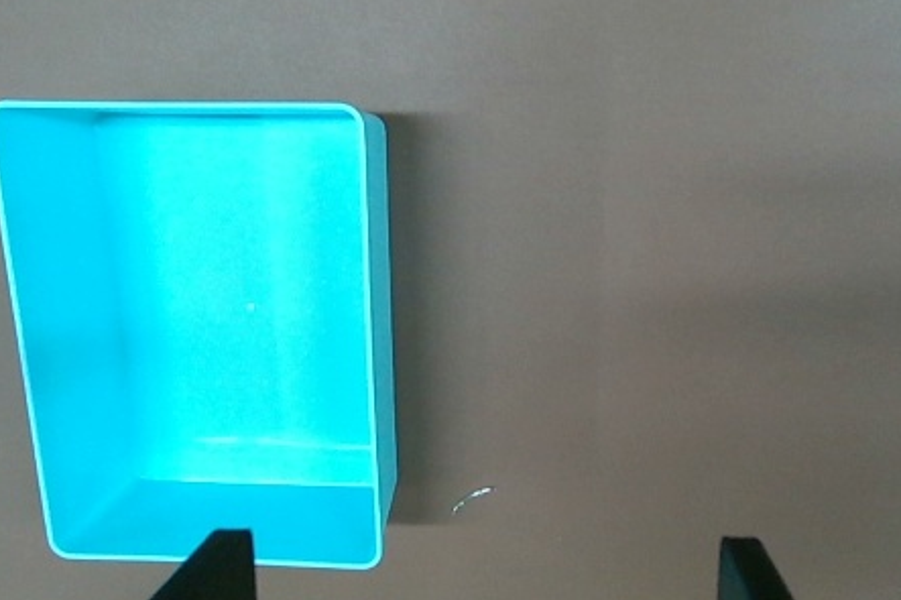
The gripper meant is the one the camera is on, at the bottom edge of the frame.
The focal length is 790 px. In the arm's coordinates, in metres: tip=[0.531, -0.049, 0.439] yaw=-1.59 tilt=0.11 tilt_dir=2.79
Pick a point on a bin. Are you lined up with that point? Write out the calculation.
Bin: at (379, 316)
Spot straight below the gripper: (544, 253)
Error right in the image ≈ -0.117 m
Error up in the image ≈ -0.036 m
Image right, in the arm's axes = (cos(yaw), sin(yaw)) = (cos(-1.59), sin(-1.59)) = (-0.019, -1.000)
Image up, in the arm's axes = (-sin(yaw), cos(yaw)) = (1.000, -0.019)
Move = error right × image right + error up × image up = -0.117 × (-0.019, -1.000) + (-0.036) × (1.000, -0.019) = (-0.034, 0.118) m
Target = tip + move = (0.531, -0.049) + (-0.034, 0.118) = (0.497, 0.069) m
Length of the move = √((-0.034)² + 0.118²) = 0.123 m
Lined up (within 0.02 m)? 0.123 ≥ 0.02, so no
